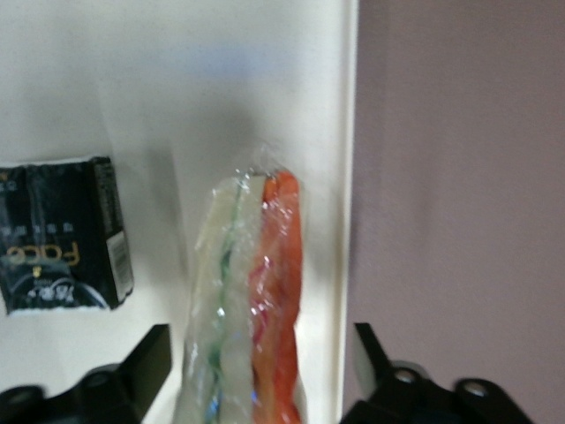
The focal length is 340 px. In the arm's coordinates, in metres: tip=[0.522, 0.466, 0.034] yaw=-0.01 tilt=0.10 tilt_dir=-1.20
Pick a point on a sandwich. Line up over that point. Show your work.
Sandwich: pixel (252, 291)
Spot straight below the gripper: (265, 329)
Gap right in the picture ≈ -0.003 m
Gap up in the picture ≈ 0.025 m
Picture right, in the arm's axes = (cos(yaw), sin(yaw)) = (cos(-0.01), sin(-0.01)) = (1.000, -0.010)
Picture up, in the arm's axes = (-sin(yaw), cos(yaw)) = (0.010, 1.000)
Move = gap right * picture right + gap up * picture up = -0.003 * (1.000, -0.010) + 0.025 * (0.010, 1.000) = (-0.003, 0.025) m
Target = tip + move = (0.522, 0.466) + (-0.003, 0.025) = (0.519, 0.491) m
Length of the move = sqrt((-0.003)^2 + 0.025^2) = 0.025 m
Lined up already (within 0.02 m)? 0.025 >= 0.02, so no
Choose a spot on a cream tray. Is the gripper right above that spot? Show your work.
Cream tray: pixel (221, 105)
Spot straight below the gripper: (265, 329)
Gap right in the picture ≈ -0.019 m
Gap up in the picture ≈ 0.102 m
Picture right, in the arm's axes = (cos(yaw), sin(yaw)) = (cos(-0.01), sin(-0.01)) = (1.000, -0.010)
Picture up, in the arm's axes = (-sin(yaw), cos(yaw)) = (0.010, 1.000)
Move = gap right * picture right + gap up * picture up = -0.019 * (1.000, -0.010) + 0.102 * (0.010, 1.000) = (-0.018, 0.102) m
Target = tip + move = (0.522, 0.466) + (-0.018, 0.102) = (0.504, 0.568) m
Length of the move = sqrt((-0.018)^2 + 0.102^2) = 0.104 m
Lined up (within 0.02 m)? 0.104 >= 0.02, so no
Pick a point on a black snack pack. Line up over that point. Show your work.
Black snack pack: pixel (58, 234)
Spot straight below the gripper: (265, 329)
Gap right in the picture ≈ -0.092 m
Gap up in the picture ≈ 0.045 m
Picture right, in the arm's axes = (cos(yaw), sin(yaw)) = (cos(-0.01), sin(-0.01)) = (1.000, -0.010)
Picture up, in the arm's axes = (-sin(yaw), cos(yaw)) = (0.010, 1.000)
Move = gap right * picture right + gap up * picture up = -0.092 * (1.000, -0.010) + 0.045 * (0.010, 1.000) = (-0.092, 0.046) m
Target = tip + move = (0.522, 0.466) + (-0.092, 0.046) = (0.430, 0.512) m
Length of the move = sqrt((-0.092)^2 + 0.046^2) = 0.103 m
Lined up already (within 0.02 m)? 0.103 >= 0.02, so no
